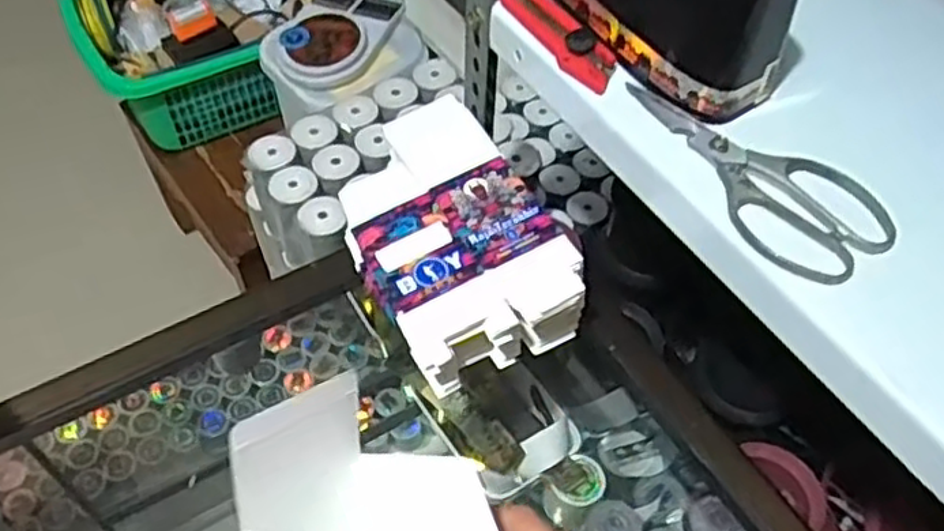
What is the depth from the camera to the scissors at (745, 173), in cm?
53.2
